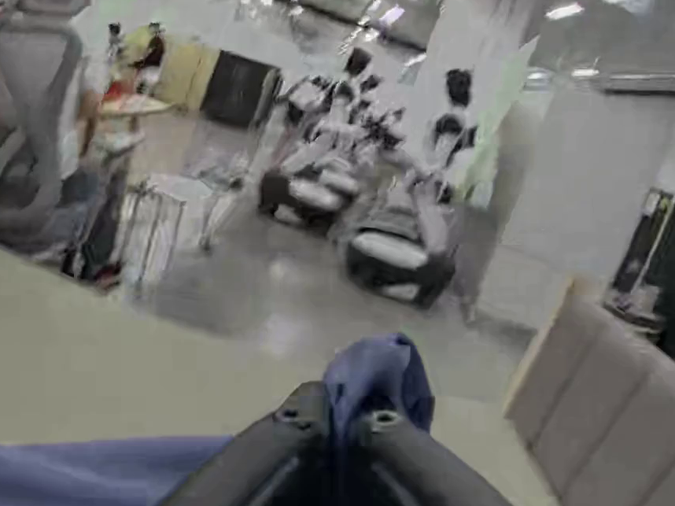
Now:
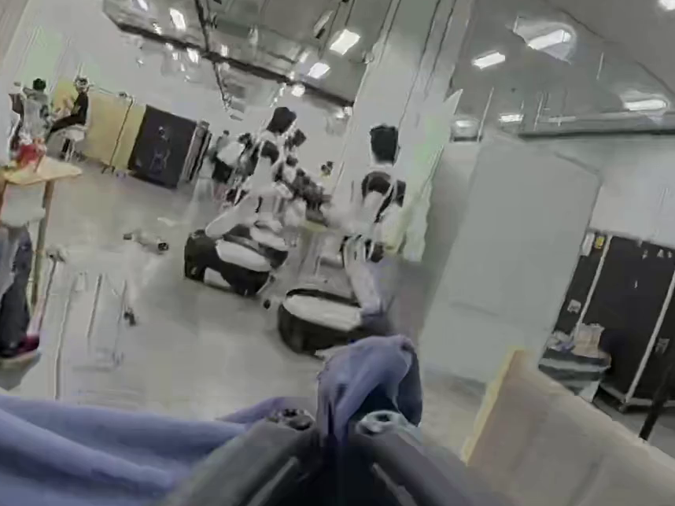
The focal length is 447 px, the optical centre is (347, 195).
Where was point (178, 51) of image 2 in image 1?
out of view
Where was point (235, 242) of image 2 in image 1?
[308, 181]
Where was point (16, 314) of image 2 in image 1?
[106, 238]
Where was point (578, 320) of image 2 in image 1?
[637, 280]
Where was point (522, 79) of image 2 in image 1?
[598, 32]
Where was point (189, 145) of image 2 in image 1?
[261, 88]
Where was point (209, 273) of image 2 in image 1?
[281, 209]
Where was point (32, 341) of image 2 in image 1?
[115, 267]
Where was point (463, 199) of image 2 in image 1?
[532, 150]
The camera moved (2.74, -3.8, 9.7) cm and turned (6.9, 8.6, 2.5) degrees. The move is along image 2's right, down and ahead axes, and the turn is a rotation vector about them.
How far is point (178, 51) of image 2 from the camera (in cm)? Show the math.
Same point in image 1: out of view, so can't triangulate
Estimated depth: about 706.9 cm
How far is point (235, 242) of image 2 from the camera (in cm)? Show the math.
Same point in image 1: (308, 181)
Lens distortion: small
Without the rotation = (308, 181) rotated by (-6.9, -8.6, -2.5) degrees = (239, 239)
Parallax in x = 239 - 235 = 4 px, too small to triangulate
Estimated depth: about 364.4 cm
